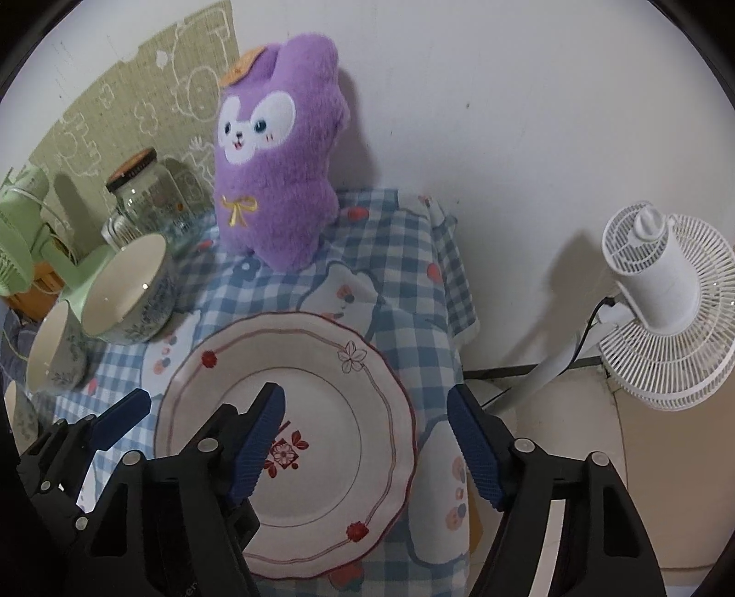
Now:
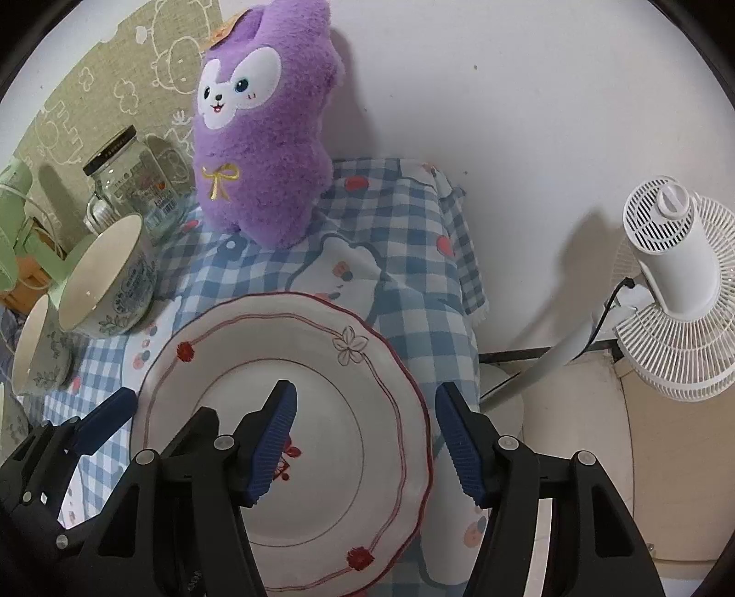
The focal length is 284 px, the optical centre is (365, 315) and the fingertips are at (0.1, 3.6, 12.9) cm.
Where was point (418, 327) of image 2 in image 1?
[408, 342]
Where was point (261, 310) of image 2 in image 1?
[276, 326]
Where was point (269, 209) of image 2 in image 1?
[283, 238]
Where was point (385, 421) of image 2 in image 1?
[379, 418]
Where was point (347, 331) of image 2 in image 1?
[350, 345]
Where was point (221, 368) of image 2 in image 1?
[241, 373]
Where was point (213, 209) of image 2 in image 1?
[231, 234]
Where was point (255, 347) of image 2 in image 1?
[271, 357]
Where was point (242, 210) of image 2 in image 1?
[258, 237]
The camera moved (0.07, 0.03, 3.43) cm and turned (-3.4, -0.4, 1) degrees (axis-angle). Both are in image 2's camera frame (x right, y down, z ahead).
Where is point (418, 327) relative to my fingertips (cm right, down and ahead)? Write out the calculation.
Same point in image 1: (408, 342)
Lens distortion: small
Without the rotation = (408, 342) rotated by (3.4, 0.4, -1) degrees = (410, 324)
Disparity in x = 410 − 418 = -8 px, too small to triangulate
Depth by eye ≈ 16.4 cm
Right of the camera = (x − centre x) × depth ÷ focal length = (418 − 365) × 16.4 ÷ 284 = 3.1 cm
Down from the camera = (y − centre y) × depth ÷ focal length = (327 − 315) × 16.4 ÷ 284 = 0.7 cm
From the fingertips = (right, down, depth) − fingertips = (3.1, 0.7, 16.4) − (0.1, 3.6, 12.9) = (3.0, -2.9, 3.5) cm
Is that point where the fingertips would close? no
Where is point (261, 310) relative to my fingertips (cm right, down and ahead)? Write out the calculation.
Same point in image 1: (276, 326)
Lens distortion: too large to triangulate
Depth by eye ≈ 15.9 cm
Right of the camera ≈ -6.1 cm
Down from the camera ≈ -0.3 cm
From the fingertips = (right, down, depth) − fingertips = (-6.1, -0.3, 15.9) − (0.1, 3.6, 12.9) = (-6.2, -3.9, 3.0) cm
Is that point where the fingertips would close? no
